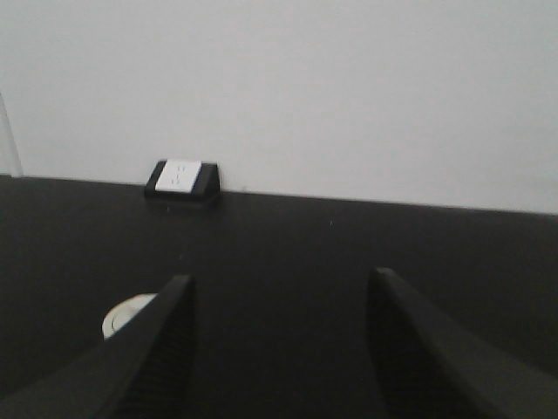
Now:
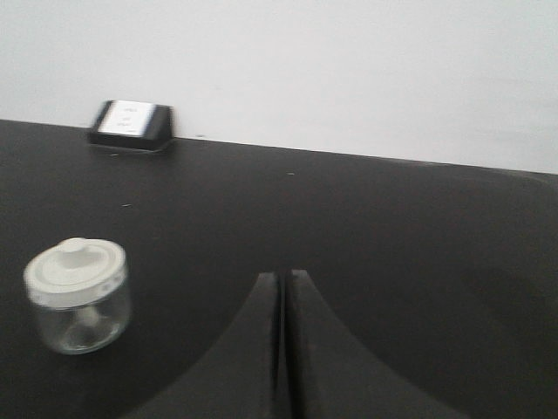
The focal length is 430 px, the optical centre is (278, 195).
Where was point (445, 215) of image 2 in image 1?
[486, 261]
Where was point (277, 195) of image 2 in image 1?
[319, 245]
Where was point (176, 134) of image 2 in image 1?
[223, 189]
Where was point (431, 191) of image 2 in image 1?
[470, 237]
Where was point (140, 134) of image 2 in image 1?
[191, 190]
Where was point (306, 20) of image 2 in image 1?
[340, 81]
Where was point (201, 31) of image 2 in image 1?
[245, 96]
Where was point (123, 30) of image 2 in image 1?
[175, 98]
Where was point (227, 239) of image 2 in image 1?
[274, 289]
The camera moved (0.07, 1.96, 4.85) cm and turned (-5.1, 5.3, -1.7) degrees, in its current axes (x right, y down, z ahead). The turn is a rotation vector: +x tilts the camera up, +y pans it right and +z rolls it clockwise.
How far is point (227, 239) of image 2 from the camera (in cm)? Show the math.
Match in image 1: (274, 289)
Lens distortion: small
Without the rotation = (274, 289) rotated by (5.1, -5.3, 1.7) degrees = (232, 249)
Disparity in y = 249 - 239 = 10 px
Pixels from centre = 249 - 195 = 54 px
Depth = (focal length · move down - pixels from centre · move ahead) / disparity = (430 · 1.96 - 54 · 4.85) / 10 = (842.8 - 261.9) / 10 = 580.9 / 10 = 58.1 cm
